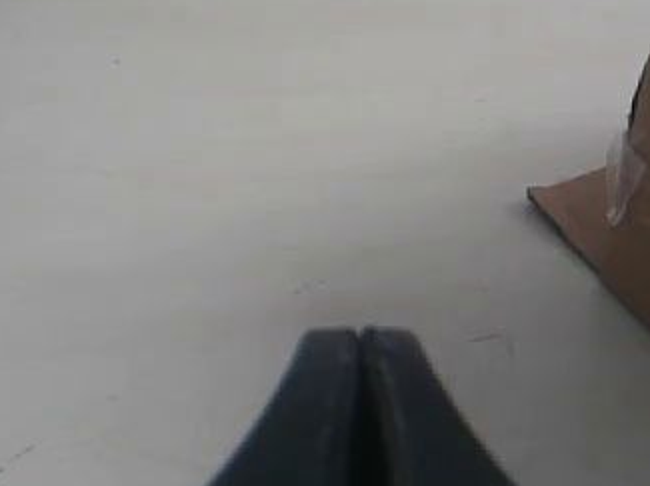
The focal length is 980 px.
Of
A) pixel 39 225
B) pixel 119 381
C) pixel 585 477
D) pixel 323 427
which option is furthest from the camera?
pixel 39 225

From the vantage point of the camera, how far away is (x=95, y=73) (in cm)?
48.5

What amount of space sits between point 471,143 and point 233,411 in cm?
17.0

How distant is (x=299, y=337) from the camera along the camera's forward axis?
348mm

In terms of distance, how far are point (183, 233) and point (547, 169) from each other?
0.154 m

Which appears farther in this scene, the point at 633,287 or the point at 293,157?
the point at 293,157

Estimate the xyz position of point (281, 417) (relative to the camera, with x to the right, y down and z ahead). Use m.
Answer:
(-0.004, 0.016, 0.095)

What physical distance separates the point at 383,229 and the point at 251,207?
0.056 meters

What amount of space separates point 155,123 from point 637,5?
0.270 meters

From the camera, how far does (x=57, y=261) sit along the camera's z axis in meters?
0.382

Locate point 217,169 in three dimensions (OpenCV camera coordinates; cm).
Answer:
(-4.6, -3.2, 42.1)

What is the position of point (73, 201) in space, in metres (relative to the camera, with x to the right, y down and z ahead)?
(-0.103, -0.018, 0.409)

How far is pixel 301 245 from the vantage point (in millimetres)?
384

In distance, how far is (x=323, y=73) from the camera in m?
0.478

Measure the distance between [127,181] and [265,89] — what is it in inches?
3.48

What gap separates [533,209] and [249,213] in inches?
4.51

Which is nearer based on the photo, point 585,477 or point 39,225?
point 585,477

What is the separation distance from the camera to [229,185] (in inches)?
16.25

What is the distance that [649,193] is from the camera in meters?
0.316

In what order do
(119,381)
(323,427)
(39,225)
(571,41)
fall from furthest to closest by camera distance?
(571,41) → (39,225) → (119,381) → (323,427)

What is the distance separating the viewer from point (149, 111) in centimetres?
45.7

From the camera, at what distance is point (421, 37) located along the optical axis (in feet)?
1.645

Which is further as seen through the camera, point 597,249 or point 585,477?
point 597,249
